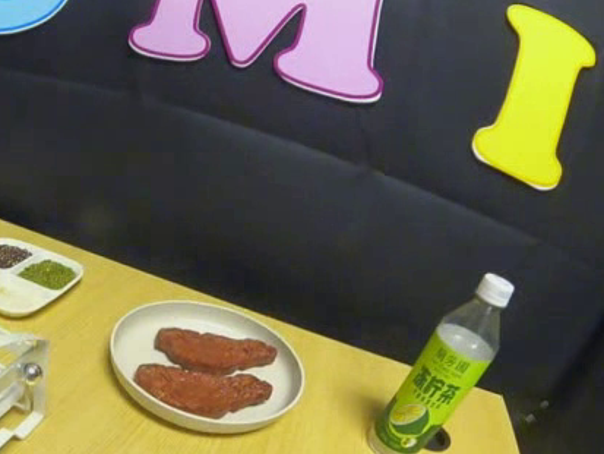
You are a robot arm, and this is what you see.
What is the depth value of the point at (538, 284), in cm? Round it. 72 cm
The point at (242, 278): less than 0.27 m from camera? no
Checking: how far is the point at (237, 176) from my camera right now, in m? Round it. 0.64 m
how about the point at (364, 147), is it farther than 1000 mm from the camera no
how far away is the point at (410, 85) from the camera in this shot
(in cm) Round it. 62 cm
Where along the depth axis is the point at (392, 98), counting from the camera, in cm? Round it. 62 cm
